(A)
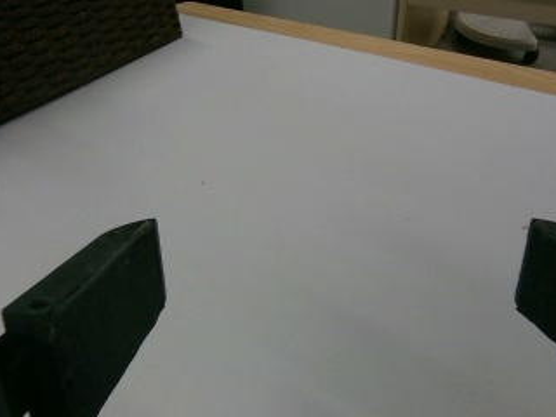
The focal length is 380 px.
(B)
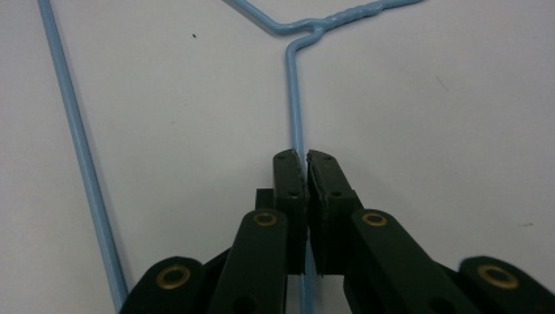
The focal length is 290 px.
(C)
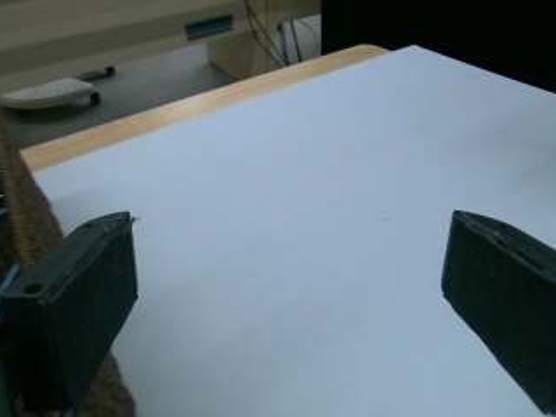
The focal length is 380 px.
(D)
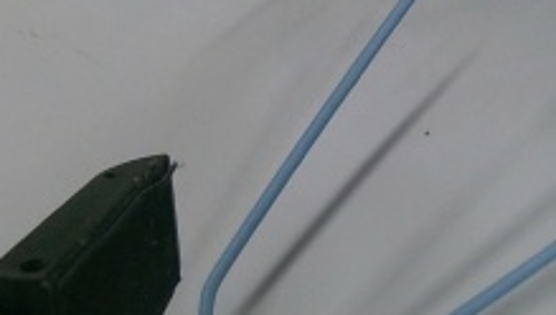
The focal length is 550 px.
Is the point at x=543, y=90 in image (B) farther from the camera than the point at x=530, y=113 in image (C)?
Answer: nope
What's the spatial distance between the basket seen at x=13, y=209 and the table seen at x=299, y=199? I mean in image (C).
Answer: roughly 24 cm
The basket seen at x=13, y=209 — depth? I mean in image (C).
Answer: roughly 17 cm
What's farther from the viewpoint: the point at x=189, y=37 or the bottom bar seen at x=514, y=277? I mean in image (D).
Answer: the point at x=189, y=37
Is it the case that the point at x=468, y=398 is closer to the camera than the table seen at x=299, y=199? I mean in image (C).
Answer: yep
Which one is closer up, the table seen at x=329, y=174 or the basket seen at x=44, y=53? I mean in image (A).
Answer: the table
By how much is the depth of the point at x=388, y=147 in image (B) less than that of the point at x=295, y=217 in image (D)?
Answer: 9 cm
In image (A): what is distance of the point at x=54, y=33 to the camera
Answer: roughly 41 cm
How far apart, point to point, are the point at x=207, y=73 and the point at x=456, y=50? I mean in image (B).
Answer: roughly 12 cm
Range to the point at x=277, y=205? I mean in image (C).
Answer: roughly 36 cm
